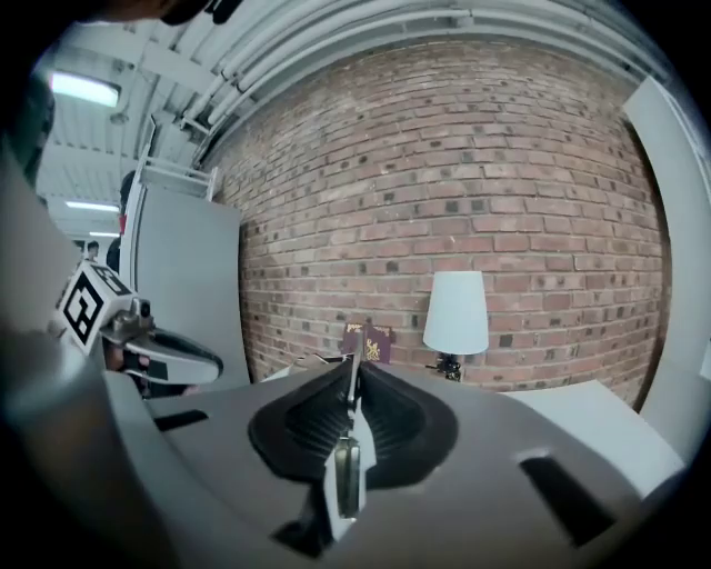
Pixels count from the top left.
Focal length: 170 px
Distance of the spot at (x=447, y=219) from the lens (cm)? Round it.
46 centimetres

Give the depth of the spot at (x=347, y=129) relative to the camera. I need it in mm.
587 millimetres

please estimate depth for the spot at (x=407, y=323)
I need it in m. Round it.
0.52 metres

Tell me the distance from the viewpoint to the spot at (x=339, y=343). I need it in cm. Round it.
63 centimetres

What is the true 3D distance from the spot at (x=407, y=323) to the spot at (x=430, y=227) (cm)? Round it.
31 centimetres

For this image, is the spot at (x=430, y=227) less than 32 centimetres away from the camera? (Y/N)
N

